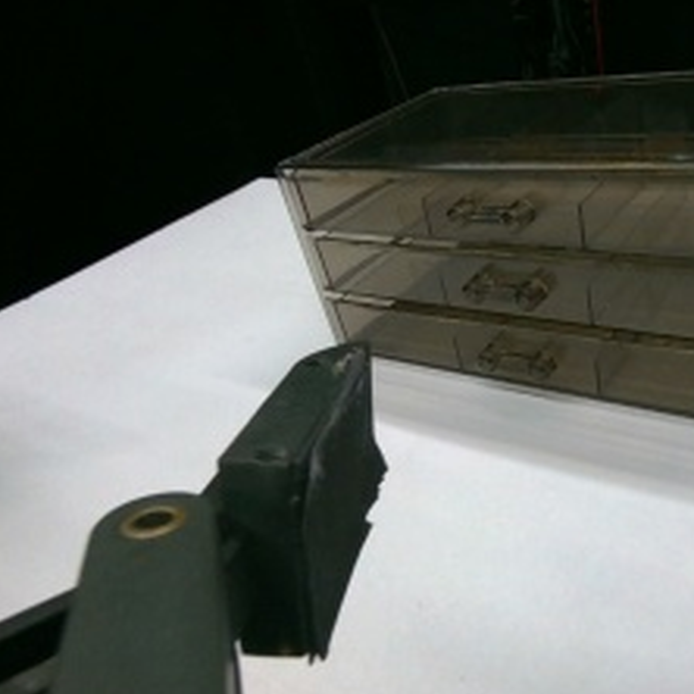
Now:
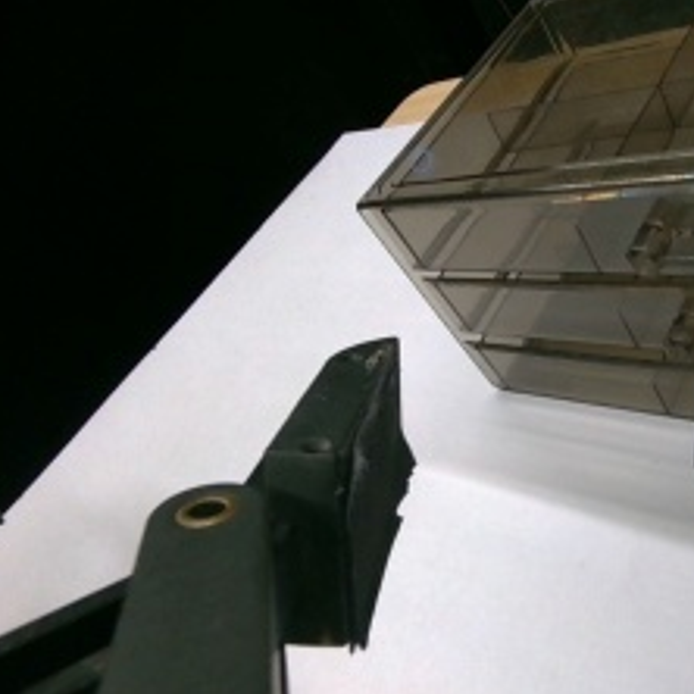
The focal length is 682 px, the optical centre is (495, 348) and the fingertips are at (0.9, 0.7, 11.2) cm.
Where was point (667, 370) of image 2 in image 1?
[465, 327]
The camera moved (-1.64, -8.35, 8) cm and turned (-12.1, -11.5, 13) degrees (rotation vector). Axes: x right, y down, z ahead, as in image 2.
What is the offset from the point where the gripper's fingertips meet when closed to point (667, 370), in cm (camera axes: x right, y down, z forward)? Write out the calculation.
Match in image 1: (465, 327)
Lens distortion: small
With the camera's turn undone = (465, 327) rotated by (12.1, 11.5, -13) degrees = (582, 171)
Parallax in y = 171 - 370 = -199 px
Pixels from centre = 171 - 348 = -177 px
Depth = (focal length × move down - pixels from centre × move ahead) / parallax = (682 × (-8.35) - (-177) × 8) / (-199) = (-5694.7 - (-1416)) / (-199) = -4278.7 / (-199) = 21.5 cm
Right of the camera = (x - centre x) × depth / focal length = (667 - 495) × 21.5 / 682 = 5.4 cm
Down from the camera = (y - centre y) × depth / focal length = (370 - 348) × 21.5 / 682 = 0.7 cm
Offset = (right, down, depth) - fingertips = (5.4, 0.7, 21.5) - (0.9, 0.7, 11.2) = (4.5, 0.0, 10.3) cm
Is that point where the fingertips would close? no
